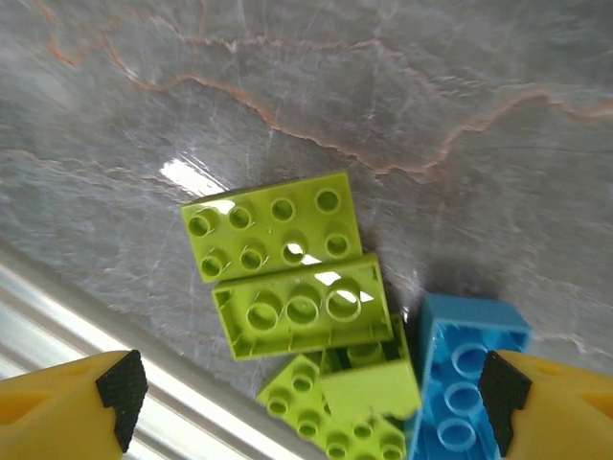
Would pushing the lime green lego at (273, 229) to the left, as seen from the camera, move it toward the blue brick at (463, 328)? no
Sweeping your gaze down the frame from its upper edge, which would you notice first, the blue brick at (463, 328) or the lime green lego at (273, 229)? the lime green lego
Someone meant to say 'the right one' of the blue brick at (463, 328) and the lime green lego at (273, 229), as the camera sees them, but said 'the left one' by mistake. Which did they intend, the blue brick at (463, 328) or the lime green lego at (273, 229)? the blue brick
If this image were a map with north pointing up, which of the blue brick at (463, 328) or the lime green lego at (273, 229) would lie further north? the lime green lego
